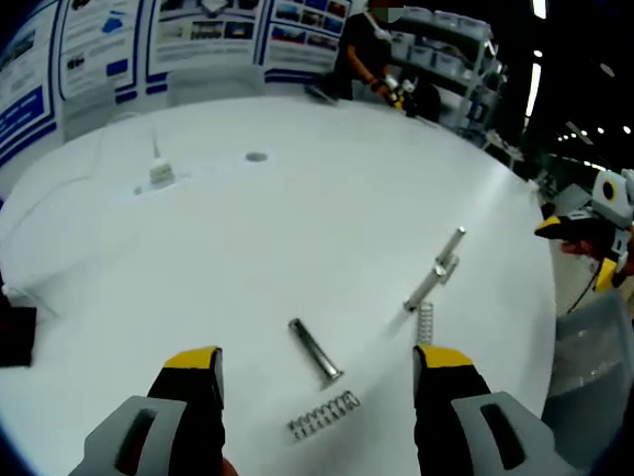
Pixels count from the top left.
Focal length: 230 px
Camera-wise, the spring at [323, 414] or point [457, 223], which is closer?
The spring at [323, 414]
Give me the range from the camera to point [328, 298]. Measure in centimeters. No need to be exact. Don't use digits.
Twenty-one centimetres
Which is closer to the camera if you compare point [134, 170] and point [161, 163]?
Point [161, 163]
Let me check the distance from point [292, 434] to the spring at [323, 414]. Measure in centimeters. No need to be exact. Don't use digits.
Three centimetres
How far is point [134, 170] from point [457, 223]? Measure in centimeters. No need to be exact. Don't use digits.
Fifty-eight centimetres
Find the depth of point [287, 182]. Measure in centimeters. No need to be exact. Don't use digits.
Thirty-four centimetres
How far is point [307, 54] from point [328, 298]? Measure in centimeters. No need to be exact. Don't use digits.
Two hundred fifty-three centimetres
